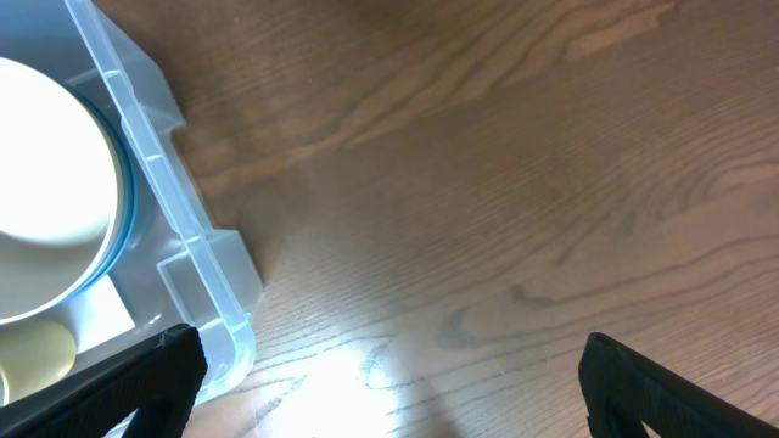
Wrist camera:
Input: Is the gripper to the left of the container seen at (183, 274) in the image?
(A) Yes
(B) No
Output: (B) No
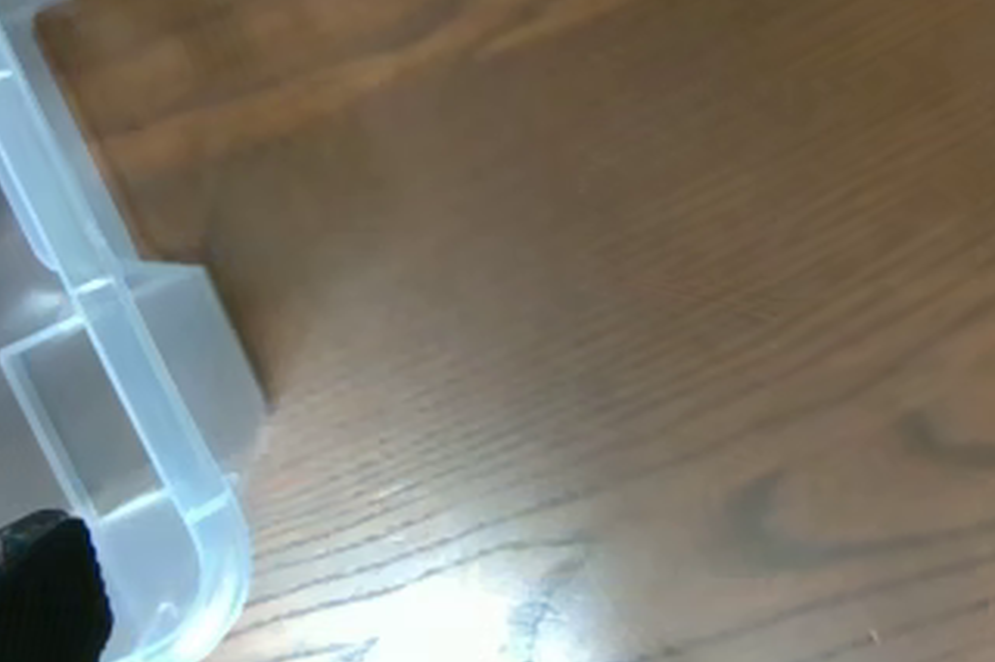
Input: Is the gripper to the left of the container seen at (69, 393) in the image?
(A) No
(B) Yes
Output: (A) No
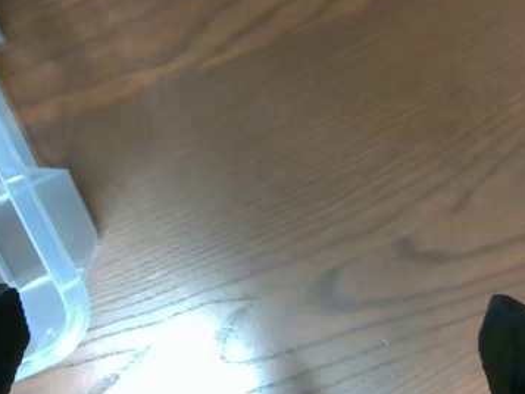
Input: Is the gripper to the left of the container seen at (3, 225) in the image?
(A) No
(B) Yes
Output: (A) No
